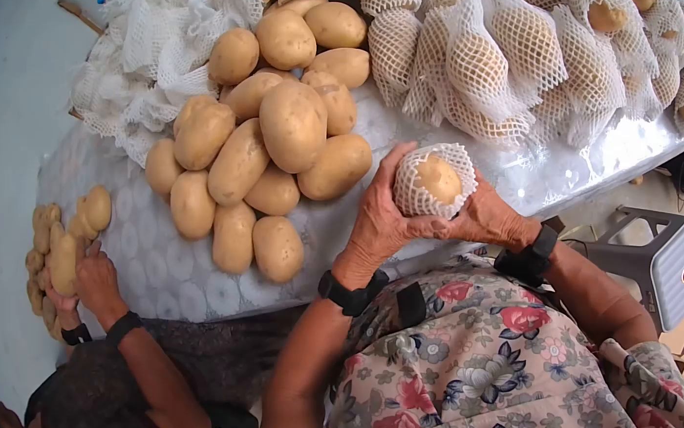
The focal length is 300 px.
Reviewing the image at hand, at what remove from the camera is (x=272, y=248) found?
15.65 inches

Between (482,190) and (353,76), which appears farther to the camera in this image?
(353,76)

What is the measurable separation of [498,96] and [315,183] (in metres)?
0.250

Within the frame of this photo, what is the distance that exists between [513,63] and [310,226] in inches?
13.96

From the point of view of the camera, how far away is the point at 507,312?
0.239 metres

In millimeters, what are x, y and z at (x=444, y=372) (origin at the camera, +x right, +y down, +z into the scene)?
(79, 133, 214)

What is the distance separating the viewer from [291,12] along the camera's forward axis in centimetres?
36.9

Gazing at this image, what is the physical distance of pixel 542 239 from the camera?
274 mm

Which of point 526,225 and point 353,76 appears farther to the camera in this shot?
point 353,76

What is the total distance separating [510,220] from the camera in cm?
30.2

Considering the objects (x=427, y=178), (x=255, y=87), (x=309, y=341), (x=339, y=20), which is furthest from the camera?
(x=339, y=20)

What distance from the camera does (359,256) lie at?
31.7cm

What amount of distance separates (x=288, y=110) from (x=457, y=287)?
10.70 inches

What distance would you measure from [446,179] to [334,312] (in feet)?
0.609

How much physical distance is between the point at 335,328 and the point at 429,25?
39.9 cm

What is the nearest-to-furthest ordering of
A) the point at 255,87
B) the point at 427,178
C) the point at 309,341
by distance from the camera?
1. the point at 427,178
2. the point at 309,341
3. the point at 255,87

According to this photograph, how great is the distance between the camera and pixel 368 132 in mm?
428

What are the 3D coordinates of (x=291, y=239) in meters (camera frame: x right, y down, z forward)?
(-0.070, 0.035, 0.408)

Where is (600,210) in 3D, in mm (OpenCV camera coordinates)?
(1036, -3, 884)

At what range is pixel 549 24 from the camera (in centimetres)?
24.5

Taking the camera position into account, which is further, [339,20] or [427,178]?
[339,20]

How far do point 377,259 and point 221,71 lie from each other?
34.1 centimetres

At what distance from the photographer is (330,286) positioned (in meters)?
0.317
